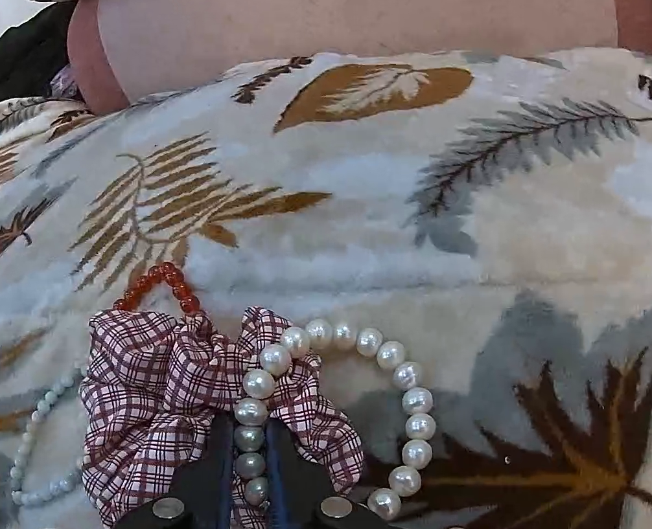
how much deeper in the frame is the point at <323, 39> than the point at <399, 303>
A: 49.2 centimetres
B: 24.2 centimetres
B: 24.2 centimetres

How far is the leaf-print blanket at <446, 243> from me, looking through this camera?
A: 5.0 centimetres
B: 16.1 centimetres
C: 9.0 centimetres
B: 16.1 centimetres

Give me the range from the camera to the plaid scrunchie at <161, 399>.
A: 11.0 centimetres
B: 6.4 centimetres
A: 11.0 centimetres

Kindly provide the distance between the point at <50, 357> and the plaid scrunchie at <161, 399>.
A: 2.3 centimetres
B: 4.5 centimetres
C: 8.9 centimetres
C: 8.9 centimetres

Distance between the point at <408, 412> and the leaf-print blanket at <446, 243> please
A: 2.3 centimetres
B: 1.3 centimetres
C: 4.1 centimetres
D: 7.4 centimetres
D: 7.4 centimetres

